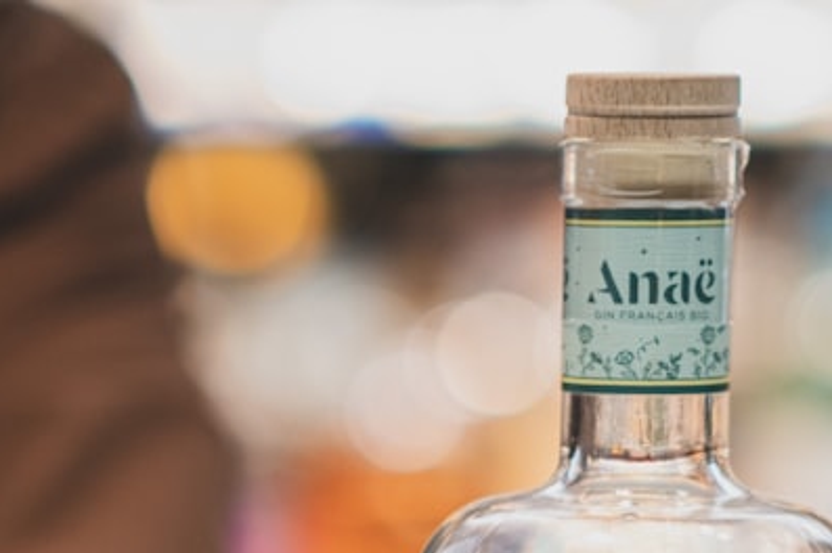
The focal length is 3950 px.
will need to grip the bottle neck at pixel 648,306, how wide is it
(A) 1.2 inches
(B) 2.5 inches
(C) 5.2 inches
Answer: A
Tell me how wide the neck label at pixel 646,300 is.
(A) 1.2 inches
(B) 2.4 inches
Answer: A
Before I go further, how long is the bottle neck at pixel 648,306?
(A) 1.4 inches
(B) 2.5 inches
(C) 4.3 inches
Answer: B
Tell me the actual length of the cork stopper.
(A) 4.7 inches
(B) 1.3 inches
(C) 2.5 inches
(D) 0.7 inches
Answer: B
